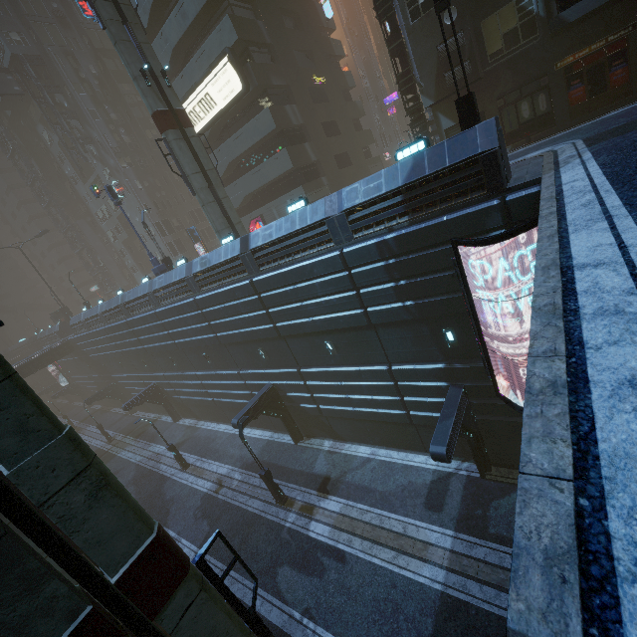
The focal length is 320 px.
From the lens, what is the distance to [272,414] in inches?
829

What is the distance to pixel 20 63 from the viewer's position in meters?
37.4

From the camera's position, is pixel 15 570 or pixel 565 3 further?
pixel 565 3

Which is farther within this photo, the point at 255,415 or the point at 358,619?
the point at 255,415

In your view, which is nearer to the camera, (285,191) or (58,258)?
(285,191)

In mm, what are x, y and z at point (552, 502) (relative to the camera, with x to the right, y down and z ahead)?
(1329, 1041, 1806)

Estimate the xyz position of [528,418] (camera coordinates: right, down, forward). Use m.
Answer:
(1.54, 0.74, 2.35)

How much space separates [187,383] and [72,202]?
43954 mm

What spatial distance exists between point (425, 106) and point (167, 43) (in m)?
21.8

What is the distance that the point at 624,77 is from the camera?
15289 mm

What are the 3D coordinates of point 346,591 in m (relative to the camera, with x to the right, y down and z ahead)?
(1.16, 11.14, 12.98)

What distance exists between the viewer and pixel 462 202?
10547 millimetres

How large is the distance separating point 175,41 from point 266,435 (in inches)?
1249

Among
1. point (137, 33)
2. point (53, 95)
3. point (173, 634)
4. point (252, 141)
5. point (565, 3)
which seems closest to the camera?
point (173, 634)

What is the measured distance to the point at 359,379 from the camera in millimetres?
16656

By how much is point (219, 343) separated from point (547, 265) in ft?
67.7

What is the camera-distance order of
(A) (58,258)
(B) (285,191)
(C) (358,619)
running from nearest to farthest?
(C) (358,619) < (B) (285,191) < (A) (58,258)

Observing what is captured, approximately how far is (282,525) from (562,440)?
730 inches

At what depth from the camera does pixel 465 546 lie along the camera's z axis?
41.4ft

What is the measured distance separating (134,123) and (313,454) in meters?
49.3

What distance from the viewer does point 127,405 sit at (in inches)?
1198

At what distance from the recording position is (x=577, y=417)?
224cm

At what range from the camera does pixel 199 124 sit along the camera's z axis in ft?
90.4
